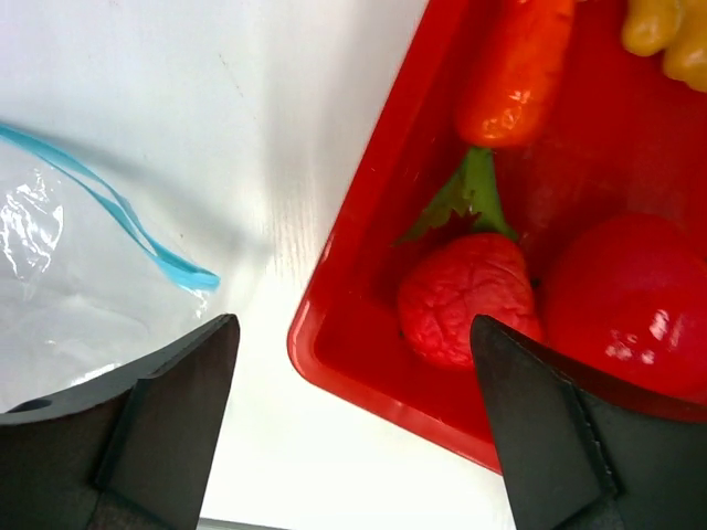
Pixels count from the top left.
Question: Should you shift left or right to be lined up with the red fruit seen at (475, 276)? Tell me briefly.
Answer: The red fruit seen at (475, 276)? right.

Question: How much farther forward along the gripper's pointing direction is the red fruit seen at (475, 276) than the fingertips? Tell me briefly.
Answer: 3.6 cm forward.

